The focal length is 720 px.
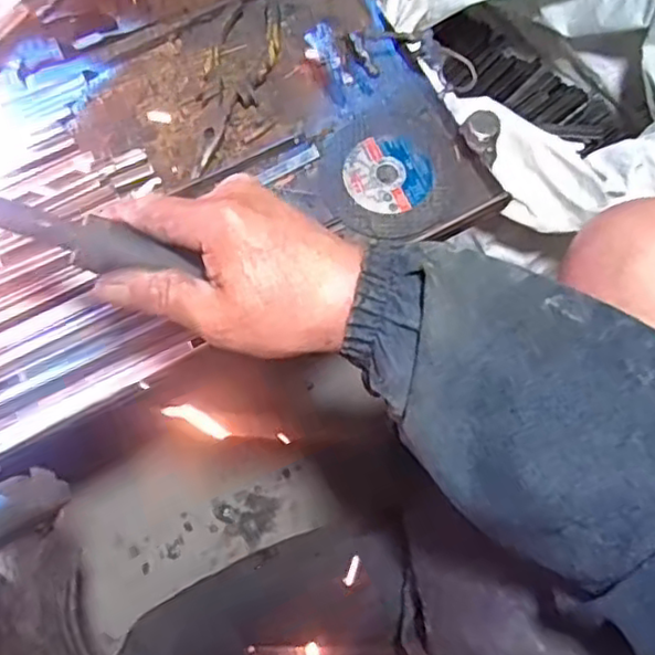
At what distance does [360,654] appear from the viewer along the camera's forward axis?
0.521 m

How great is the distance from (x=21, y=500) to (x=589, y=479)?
324 millimetres

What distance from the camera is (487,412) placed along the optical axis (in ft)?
1.094

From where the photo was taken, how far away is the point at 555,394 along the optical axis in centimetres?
32.9

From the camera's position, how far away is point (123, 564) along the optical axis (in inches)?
32.11

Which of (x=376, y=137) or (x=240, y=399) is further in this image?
(x=240, y=399)

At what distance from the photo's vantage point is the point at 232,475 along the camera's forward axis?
2.781ft

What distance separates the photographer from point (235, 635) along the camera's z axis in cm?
53.4

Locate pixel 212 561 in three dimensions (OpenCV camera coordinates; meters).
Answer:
(-0.128, 0.257, 0.815)

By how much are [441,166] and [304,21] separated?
16.5 centimetres

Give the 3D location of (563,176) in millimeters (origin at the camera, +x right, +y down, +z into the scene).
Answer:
(209, -135, 637)

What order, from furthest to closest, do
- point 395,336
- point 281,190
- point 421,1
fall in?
point 421,1
point 281,190
point 395,336

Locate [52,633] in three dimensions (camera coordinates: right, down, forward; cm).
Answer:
(-19.4, 21.4, 51.7)

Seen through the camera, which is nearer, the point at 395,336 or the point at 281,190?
the point at 395,336

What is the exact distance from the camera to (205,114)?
526 millimetres

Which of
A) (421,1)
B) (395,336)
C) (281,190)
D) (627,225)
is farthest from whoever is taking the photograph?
(421,1)

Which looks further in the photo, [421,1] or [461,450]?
[421,1]

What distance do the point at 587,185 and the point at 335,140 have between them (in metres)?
0.243

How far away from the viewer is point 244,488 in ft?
2.772

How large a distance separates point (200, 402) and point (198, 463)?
0.228 ft

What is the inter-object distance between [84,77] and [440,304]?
358mm

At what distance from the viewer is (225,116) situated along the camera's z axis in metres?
0.527

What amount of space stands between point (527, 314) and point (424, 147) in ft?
0.756
